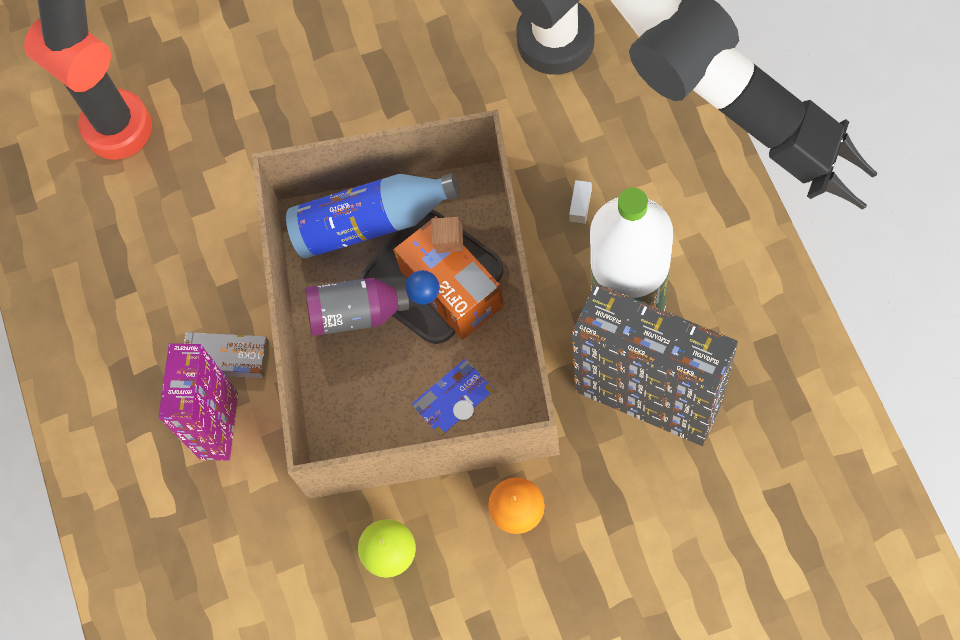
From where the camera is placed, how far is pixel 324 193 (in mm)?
1838

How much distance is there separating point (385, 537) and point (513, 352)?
0.28m

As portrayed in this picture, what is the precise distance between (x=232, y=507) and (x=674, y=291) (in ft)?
1.93

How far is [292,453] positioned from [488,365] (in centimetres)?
27.5

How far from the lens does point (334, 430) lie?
172.5cm

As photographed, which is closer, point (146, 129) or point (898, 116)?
point (146, 129)

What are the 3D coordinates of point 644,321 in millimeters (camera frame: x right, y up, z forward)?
(174, -2, 1524)

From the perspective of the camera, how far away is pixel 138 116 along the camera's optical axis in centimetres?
186.3

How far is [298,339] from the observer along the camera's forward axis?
5.807 feet

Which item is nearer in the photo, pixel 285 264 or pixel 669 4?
pixel 669 4

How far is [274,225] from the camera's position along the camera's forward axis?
1.77m

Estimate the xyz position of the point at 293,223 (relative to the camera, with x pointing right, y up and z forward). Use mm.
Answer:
(-226, 117, 1754)

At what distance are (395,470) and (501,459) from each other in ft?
0.41

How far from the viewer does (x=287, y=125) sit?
1.88 meters

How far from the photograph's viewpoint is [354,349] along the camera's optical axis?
1759mm

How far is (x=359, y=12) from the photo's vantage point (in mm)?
1934

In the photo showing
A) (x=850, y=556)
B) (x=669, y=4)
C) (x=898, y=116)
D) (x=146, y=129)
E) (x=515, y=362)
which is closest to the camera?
(x=669, y=4)
